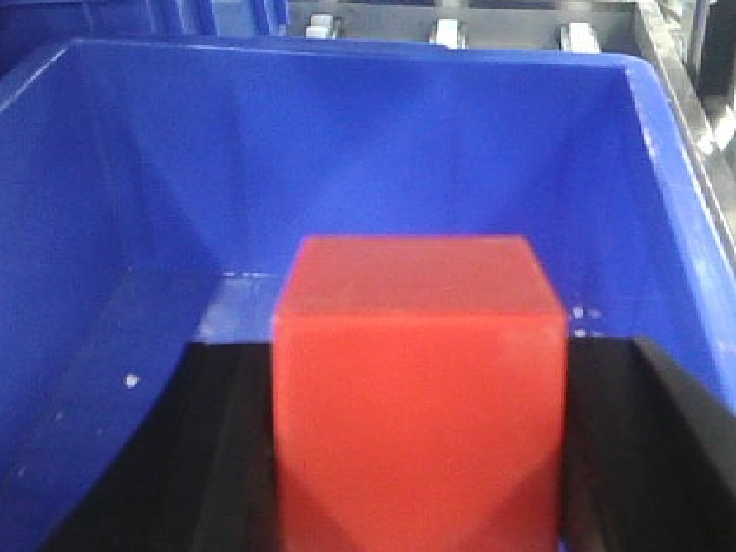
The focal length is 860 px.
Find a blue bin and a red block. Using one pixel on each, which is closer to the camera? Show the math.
Blue bin: at (115, 210), depth ≈ 55.6 cm
Red block: at (420, 346), depth ≈ 9.9 cm
Depths: 9.9 < 55.6
Answer: red block
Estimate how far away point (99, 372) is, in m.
0.502
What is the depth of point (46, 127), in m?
0.474
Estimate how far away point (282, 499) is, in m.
0.103
